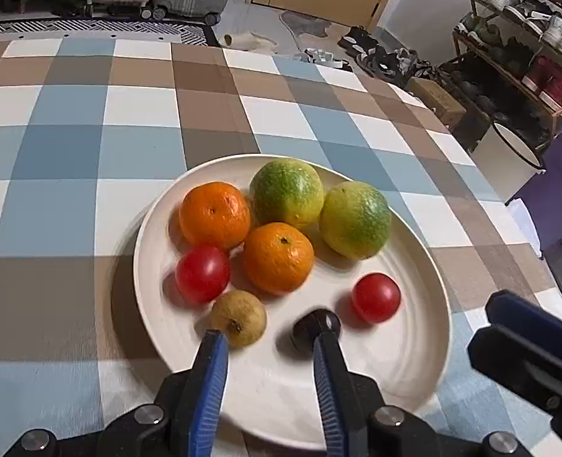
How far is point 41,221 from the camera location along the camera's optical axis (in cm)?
20.7

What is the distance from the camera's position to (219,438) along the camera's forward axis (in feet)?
0.543

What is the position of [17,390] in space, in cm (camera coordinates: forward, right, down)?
(14.1, -12.9, 7.8)

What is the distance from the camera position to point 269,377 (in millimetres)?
193

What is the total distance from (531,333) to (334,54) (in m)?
1.938

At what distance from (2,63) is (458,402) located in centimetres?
51.4

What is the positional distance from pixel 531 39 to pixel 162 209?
179.4 cm

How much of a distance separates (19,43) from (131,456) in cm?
46.2

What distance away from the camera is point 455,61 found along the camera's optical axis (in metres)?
1.661

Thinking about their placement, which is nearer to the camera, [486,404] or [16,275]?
[16,275]

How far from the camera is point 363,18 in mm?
2360

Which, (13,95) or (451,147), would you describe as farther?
(451,147)

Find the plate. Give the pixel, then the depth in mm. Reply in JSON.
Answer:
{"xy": [413, 376], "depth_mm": 212}

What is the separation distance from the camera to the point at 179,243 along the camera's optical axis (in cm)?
22.3

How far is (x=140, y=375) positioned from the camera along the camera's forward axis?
0.173 meters

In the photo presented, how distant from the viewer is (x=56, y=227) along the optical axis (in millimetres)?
209

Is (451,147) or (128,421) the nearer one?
(128,421)

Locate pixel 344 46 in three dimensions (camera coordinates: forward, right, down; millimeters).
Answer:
(1939, 357, -1012)
